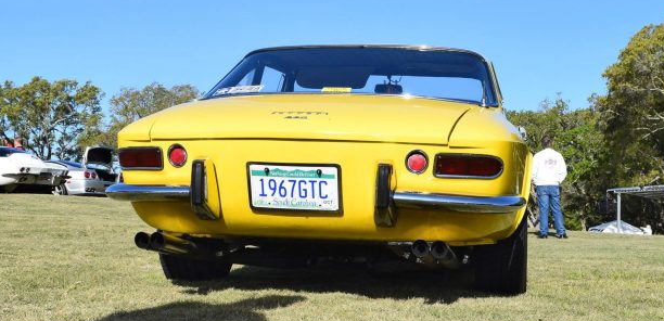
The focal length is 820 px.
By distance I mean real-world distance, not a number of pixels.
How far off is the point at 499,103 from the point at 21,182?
18389 mm

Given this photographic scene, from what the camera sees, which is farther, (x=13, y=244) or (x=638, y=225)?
(x=638, y=225)

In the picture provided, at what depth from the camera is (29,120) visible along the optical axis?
177ft

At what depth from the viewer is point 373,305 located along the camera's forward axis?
402cm

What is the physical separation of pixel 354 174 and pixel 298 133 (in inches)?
12.5

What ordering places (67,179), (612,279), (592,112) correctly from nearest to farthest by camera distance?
(612,279) → (67,179) → (592,112)

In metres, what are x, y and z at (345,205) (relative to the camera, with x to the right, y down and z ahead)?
(0.06, 0.21, 3.78)

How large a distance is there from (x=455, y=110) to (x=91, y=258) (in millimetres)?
3286

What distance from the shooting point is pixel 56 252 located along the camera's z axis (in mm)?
6683

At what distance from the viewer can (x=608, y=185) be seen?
40.7 metres

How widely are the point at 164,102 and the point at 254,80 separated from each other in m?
48.9

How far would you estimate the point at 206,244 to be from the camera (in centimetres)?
428

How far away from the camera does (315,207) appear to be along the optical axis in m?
3.81

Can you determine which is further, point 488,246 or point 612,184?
point 612,184

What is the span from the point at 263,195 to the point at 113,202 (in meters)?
17.5

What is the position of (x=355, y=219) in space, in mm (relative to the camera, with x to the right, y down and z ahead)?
(108, 273, 3799)

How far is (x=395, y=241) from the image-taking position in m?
3.93

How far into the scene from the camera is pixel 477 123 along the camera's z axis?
3.96 meters

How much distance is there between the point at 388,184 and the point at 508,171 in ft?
1.90

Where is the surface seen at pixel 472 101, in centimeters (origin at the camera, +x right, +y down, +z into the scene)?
(81, -34, 470)

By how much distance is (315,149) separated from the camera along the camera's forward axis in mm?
3783

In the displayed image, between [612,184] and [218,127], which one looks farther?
[612,184]

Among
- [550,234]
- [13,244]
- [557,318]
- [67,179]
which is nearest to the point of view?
[557,318]
